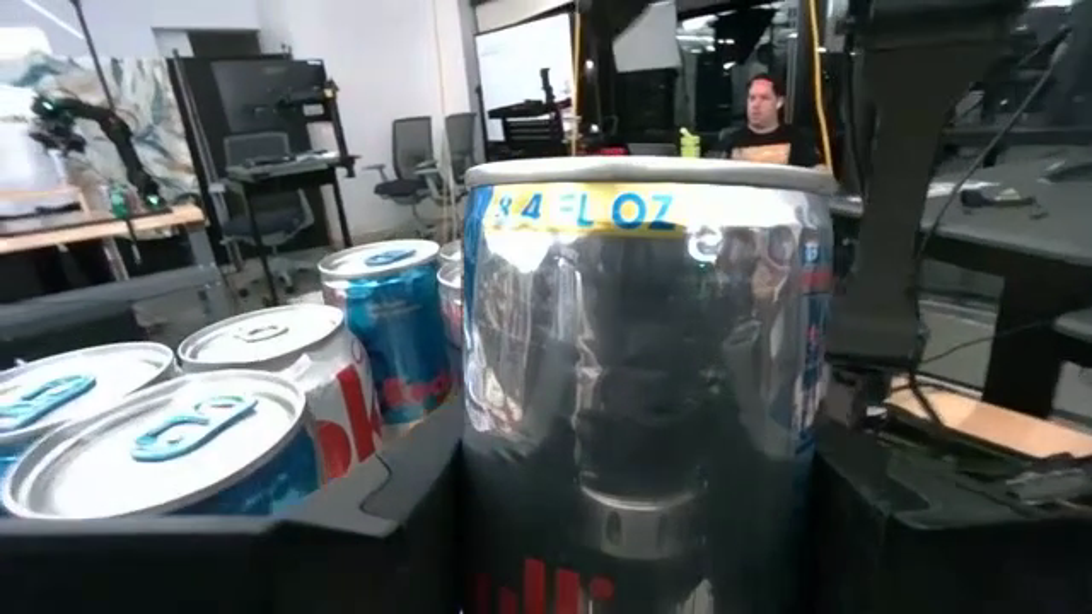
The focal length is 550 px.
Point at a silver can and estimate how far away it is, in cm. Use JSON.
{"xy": [645, 261], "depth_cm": 6.1}
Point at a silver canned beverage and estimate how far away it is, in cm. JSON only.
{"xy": [198, 449], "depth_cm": 11.2}
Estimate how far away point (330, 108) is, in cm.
322.6
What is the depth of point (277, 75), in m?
3.09
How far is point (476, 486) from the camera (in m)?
0.08
